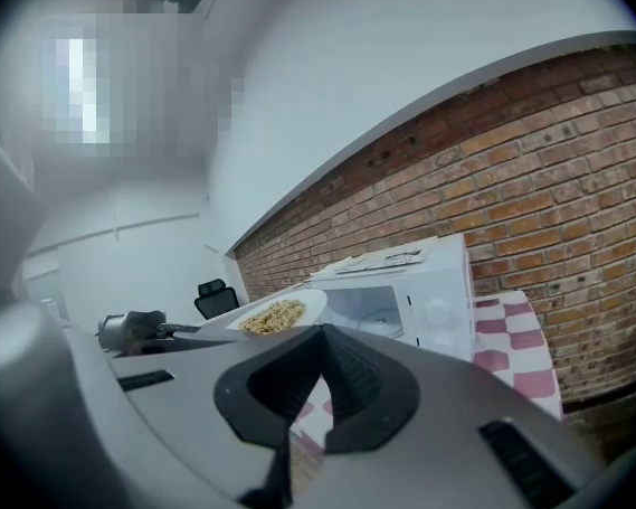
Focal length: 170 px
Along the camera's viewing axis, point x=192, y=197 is 2.2 m out.
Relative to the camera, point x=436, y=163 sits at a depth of 0.5 m.
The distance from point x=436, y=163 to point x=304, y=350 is 0.7 m.
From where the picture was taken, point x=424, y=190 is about 0.5 m away.
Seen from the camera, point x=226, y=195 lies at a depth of 1.7 m.
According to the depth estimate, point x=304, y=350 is 0.1 m from the camera.
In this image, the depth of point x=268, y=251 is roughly 1.5 m.
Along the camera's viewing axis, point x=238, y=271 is 2.4 m out.
